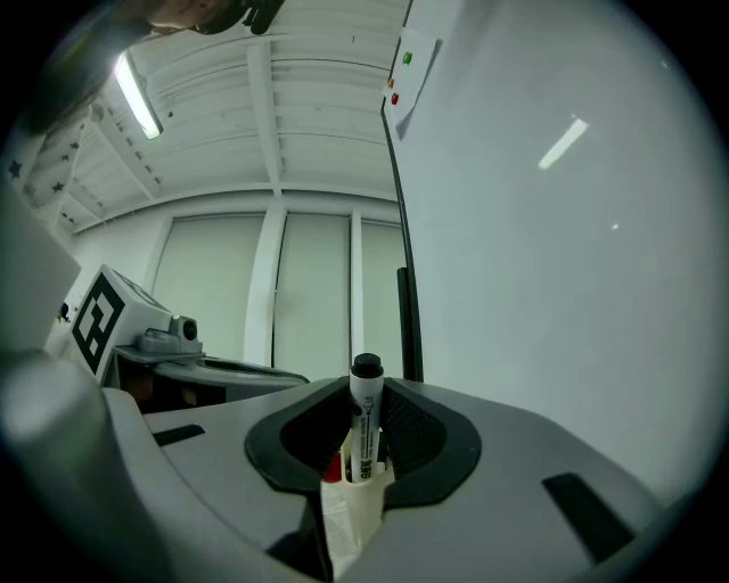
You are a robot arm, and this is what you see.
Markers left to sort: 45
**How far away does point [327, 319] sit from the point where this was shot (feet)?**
Maybe 6.0 ft.

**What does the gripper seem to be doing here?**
Picking up or placing a marker

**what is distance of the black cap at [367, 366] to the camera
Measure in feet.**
Estimated at 0.3 ft.

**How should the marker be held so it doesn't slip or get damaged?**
Firmly but gently around its barrel

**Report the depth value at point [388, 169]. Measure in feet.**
Looks like 5.7 ft.

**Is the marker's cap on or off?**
On

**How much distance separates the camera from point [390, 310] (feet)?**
Depth: 6.5 ft.

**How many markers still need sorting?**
There are 45 markers left to sort.

